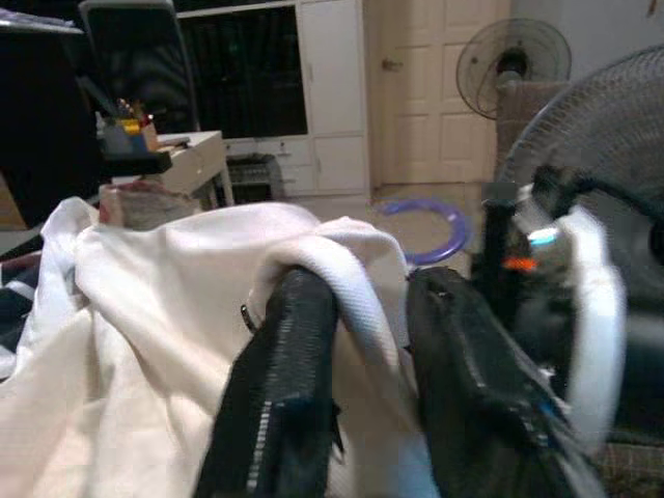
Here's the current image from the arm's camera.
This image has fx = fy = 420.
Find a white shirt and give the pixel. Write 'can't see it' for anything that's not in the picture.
(332,254)

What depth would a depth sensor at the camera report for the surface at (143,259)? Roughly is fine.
Around 269 mm

